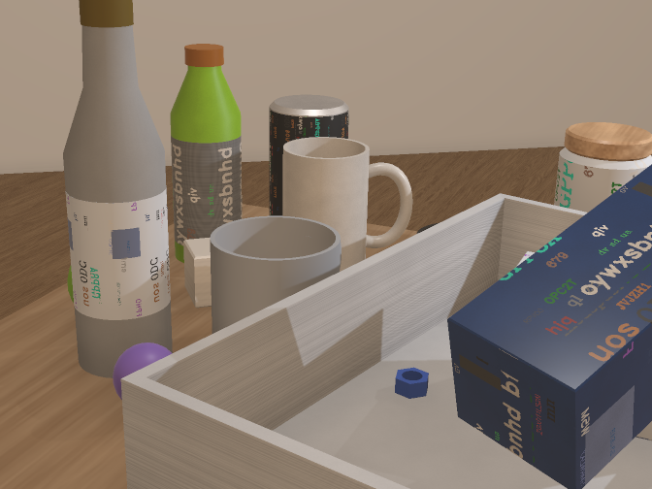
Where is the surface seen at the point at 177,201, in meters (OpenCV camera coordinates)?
(-0.119, -0.034, 0.794)

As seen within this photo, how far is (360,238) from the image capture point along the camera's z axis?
2.520 feet

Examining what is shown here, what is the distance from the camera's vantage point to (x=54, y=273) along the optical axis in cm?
261.9

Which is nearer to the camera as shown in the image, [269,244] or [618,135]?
[269,244]

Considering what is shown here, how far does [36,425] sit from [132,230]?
0.124 m

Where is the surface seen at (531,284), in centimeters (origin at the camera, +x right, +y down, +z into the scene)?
(9.8, 1.9, 46.9)

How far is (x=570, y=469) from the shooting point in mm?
443

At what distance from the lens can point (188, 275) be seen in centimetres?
73.7

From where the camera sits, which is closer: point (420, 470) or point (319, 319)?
point (420, 470)

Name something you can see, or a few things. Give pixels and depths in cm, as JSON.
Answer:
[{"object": "mug", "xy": [340, 191], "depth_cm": 74.1}, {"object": "nut", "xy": [411, 382], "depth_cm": 59.5}, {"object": "bottle", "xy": [205, 148], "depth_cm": 76.7}]

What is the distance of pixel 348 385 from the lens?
0.612 metres

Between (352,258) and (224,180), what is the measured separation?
0.388ft

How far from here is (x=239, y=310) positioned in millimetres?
616

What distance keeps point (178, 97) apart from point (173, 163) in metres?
0.053

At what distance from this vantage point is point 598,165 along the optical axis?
0.735 meters

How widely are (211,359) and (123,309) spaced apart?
124mm

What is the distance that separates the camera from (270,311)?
1.767 ft

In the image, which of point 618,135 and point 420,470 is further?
point 618,135
